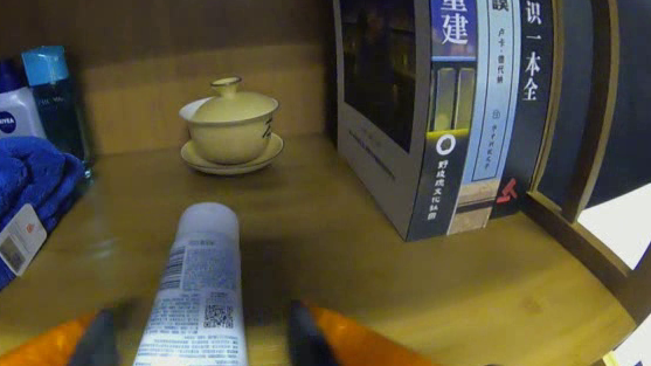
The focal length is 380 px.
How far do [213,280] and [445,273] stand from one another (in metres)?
0.14

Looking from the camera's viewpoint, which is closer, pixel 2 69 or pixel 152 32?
pixel 2 69

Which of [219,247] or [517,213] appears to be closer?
[219,247]

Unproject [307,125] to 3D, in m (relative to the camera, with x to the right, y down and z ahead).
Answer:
(-0.018, -0.074, 0.432)

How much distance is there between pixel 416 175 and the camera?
0.738 feet

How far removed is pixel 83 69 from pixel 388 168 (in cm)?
31.9

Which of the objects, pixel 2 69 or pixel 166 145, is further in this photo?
pixel 166 145

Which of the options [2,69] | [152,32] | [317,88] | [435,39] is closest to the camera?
[435,39]

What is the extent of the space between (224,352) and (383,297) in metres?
0.09

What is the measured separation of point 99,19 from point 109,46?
3.5 centimetres

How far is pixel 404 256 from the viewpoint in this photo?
0.23 m

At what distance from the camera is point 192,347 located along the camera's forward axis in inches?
5.32

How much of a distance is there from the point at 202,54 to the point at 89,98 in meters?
0.14

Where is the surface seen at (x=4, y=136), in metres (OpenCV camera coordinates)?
(-0.303, -0.050, 0.270)

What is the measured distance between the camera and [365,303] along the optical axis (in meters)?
0.20

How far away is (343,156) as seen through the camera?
36.6cm

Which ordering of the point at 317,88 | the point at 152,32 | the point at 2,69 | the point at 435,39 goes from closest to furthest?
the point at 435,39, the point at 2,69, the point at 152,32, the point at 317,88

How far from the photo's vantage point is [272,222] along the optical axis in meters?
0.26

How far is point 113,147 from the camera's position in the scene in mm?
376

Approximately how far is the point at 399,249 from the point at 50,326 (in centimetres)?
21.0

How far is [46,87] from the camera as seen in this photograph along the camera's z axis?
26.3cm

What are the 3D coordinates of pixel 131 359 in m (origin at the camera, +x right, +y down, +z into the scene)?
(-0.083, 0.099, 0.147)

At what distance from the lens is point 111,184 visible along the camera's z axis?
30.8 centimetres
